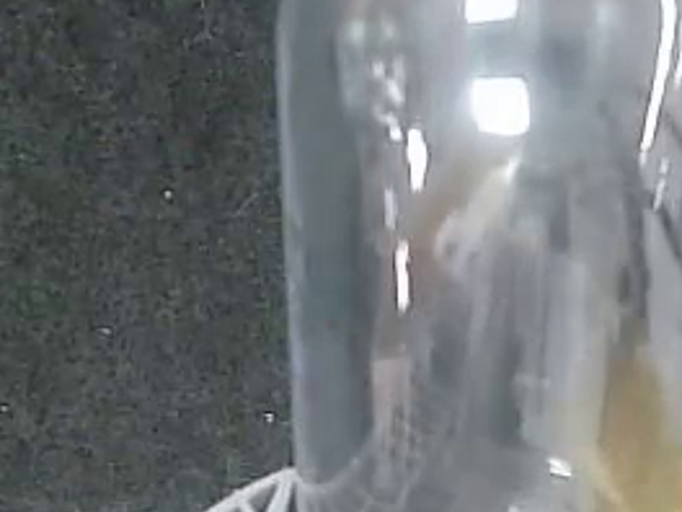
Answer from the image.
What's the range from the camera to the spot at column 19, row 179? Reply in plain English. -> The z-distance from the camera to the spot at column 19, row 179 is 8.1in.
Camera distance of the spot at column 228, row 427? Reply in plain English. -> The spot at column 228, row 427 has a depth from the camera of 7.9in.
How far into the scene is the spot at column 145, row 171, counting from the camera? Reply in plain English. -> The camera is separated from the spot at column 145, row 171 by 8.0in.
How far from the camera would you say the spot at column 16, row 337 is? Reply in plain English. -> From the lens, the spot at column 16, row 337 is about 8.1in away.
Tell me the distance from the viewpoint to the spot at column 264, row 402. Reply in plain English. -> Measured from the camera, the spot at column 264, row 402 is 7.8in away.
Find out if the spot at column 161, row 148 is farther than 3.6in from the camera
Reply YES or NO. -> YES.
